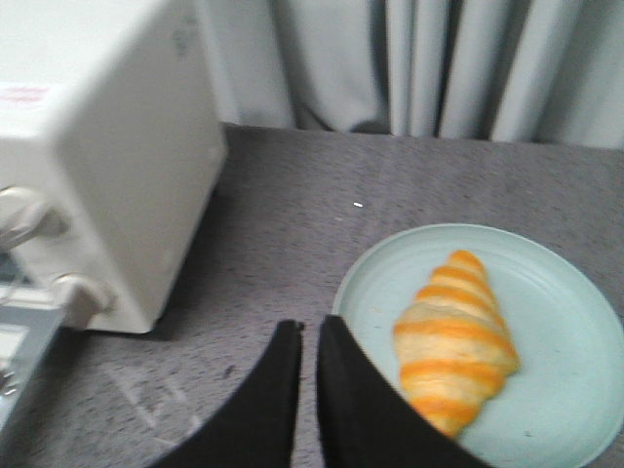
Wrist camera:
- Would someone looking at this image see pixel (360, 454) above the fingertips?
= no
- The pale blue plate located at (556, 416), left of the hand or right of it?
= right
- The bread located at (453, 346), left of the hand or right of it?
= right
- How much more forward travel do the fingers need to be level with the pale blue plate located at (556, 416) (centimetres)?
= 14.6
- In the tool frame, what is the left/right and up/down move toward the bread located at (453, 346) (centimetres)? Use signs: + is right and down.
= [8.9, 10.8]
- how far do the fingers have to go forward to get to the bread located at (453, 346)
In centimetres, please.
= 15.6
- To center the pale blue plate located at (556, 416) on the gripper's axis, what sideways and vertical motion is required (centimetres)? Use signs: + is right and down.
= [15.6, 15.4]
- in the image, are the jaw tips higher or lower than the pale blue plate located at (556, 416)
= higher
